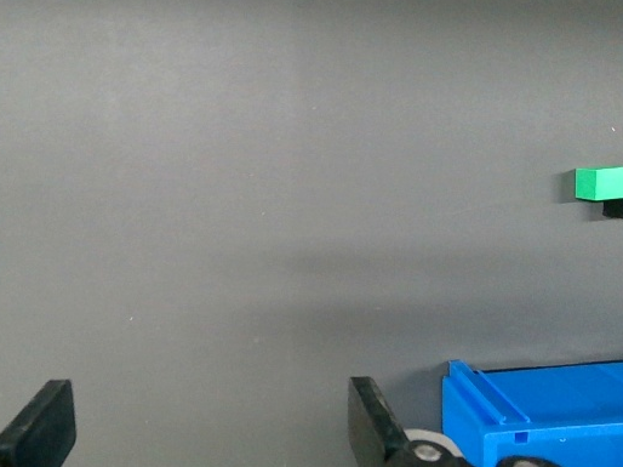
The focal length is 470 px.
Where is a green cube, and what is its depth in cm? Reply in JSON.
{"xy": [604, 183], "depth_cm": 52.0}
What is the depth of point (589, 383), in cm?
54.4
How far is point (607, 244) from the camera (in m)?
0.57
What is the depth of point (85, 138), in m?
0.55
